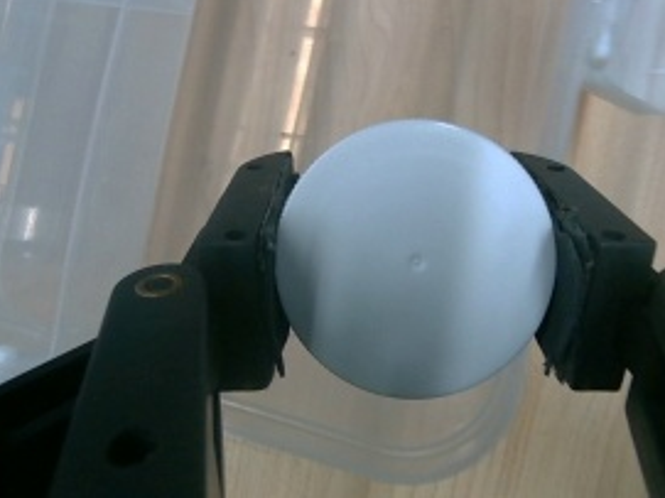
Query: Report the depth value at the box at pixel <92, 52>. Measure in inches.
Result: 11.4 in.
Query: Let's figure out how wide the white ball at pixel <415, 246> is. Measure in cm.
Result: 4.5 cm.
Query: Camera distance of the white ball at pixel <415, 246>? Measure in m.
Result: 0.087 m.
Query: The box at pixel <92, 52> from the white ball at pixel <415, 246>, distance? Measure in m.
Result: 0.272 m.
